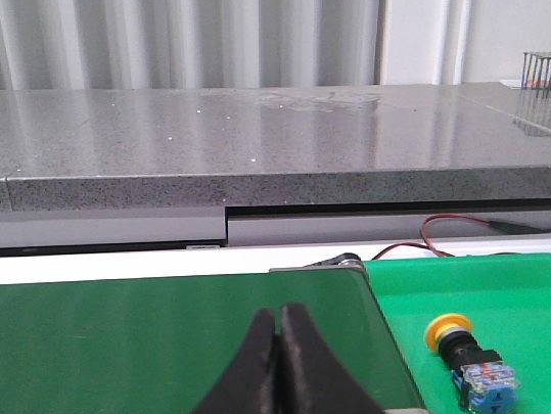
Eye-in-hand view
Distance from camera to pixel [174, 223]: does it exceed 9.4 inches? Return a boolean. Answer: True
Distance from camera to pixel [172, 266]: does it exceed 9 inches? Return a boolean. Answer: True
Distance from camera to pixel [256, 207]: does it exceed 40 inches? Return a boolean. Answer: False
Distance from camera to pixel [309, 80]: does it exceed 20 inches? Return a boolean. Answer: True
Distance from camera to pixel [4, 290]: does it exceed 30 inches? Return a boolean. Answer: False
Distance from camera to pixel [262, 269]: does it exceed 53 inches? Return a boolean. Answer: False
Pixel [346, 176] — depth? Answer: 21.9 inches.
